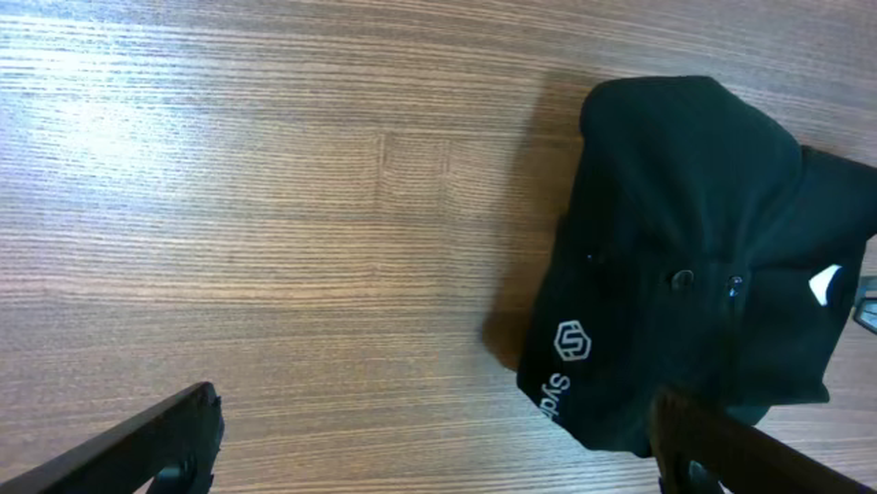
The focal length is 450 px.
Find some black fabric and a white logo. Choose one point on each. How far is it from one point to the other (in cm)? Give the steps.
Black fabric: at (717, 212), depth ≈ 23.9 cm
White logo: at (570, 340), depth ≈ 24.9 cm
Offset in the image plane ≈ 10.5 cm
Depth offset = 24.9 - 23.9 = 1.0 cm
Total distance = √(offset in the image plane² + depth offset²) = √(10.5² + 1.0²) = 10.5 cm
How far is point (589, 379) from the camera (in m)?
0.246
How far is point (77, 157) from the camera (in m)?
0.211
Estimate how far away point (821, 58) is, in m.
0.290
